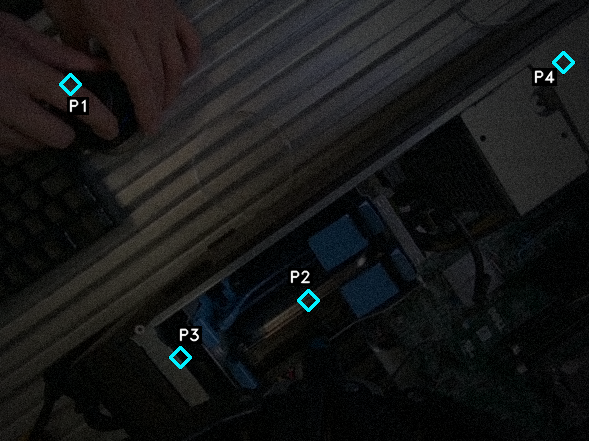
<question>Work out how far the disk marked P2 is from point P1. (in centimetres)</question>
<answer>21.9 centimetres</answer>
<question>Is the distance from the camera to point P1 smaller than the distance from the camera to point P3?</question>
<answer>no</answer>
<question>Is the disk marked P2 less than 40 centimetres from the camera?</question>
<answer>yes</answer>
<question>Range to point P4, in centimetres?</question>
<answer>17.8 centimetres</answer>
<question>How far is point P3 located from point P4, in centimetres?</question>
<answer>24.1 centimetres</answer>
